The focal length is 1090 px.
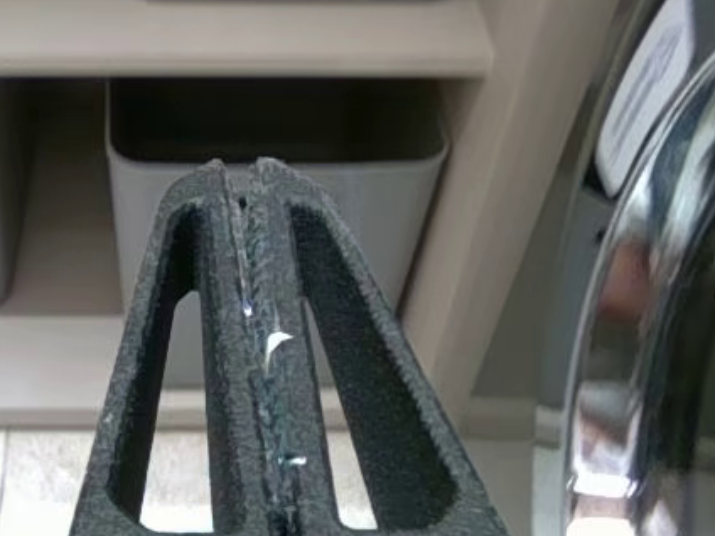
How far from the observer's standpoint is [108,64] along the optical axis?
719 mm

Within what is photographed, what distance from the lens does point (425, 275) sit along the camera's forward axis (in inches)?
36.12

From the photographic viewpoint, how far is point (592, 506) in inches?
23.66

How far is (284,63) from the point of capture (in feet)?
2.423

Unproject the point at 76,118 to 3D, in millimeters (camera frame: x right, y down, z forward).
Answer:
(-320, -171, 1225)

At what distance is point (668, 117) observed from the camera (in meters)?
0.507

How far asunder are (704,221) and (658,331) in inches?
2.57

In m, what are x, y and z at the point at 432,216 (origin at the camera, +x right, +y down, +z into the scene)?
(0.054, -0.042, 0.904)

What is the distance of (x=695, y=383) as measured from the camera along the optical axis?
0.523m

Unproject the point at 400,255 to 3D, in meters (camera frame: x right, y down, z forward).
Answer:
(0.029, -0.012, 0.910)

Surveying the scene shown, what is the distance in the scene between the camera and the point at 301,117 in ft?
3.353

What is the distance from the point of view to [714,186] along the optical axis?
0.492 metres

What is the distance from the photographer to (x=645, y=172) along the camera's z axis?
52.8cm
